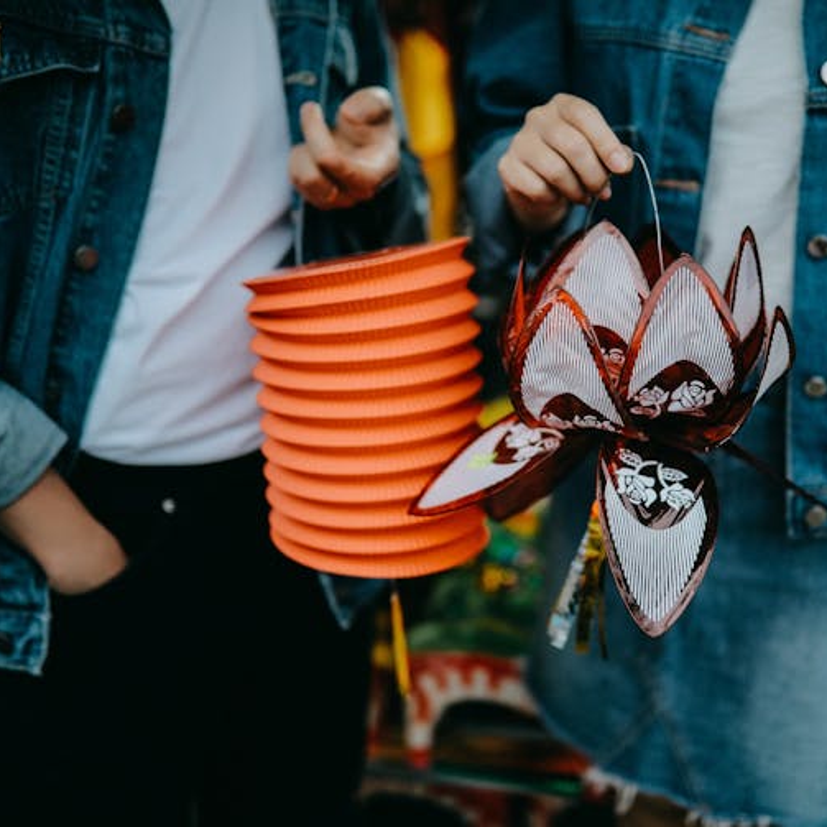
At its longest, the lotus-shaped lantern seen at (625,403) measures roughly 0.232 metres.
For the white and red lantern petal seen at (656,526), the width is 0.069 metres.
The longest visible dimension of the accordion-pleated lantern seen at (369,406) is 0.217 metres.
From the image, the width of the accordion-pleated lantern seen at (369,406) is estimated at 0.150 metres.
